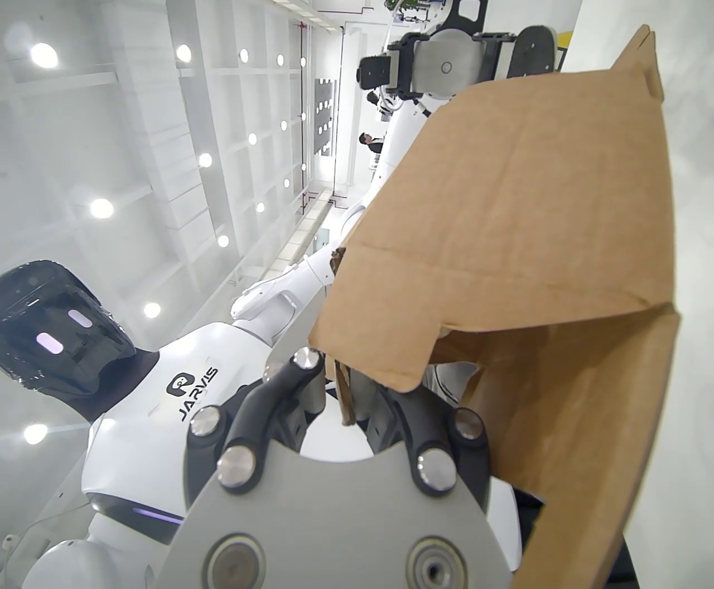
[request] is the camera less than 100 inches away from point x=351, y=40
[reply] nope
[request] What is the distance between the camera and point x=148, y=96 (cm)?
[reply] Point x=148, y=96 has a depth from the camera of 348.5 centimeters.
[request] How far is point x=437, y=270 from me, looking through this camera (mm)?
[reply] In camera coordinates, point x=437, y=270 has a depth of 70 millimeters.
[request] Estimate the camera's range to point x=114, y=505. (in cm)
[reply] From where the picture was taken, point x=114, y=505 is about 28.6 centimeters away.
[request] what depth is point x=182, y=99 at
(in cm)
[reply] The camera is separated from point x=182, y=99 by 396.4 centimeters.
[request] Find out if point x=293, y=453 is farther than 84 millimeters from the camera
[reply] nope
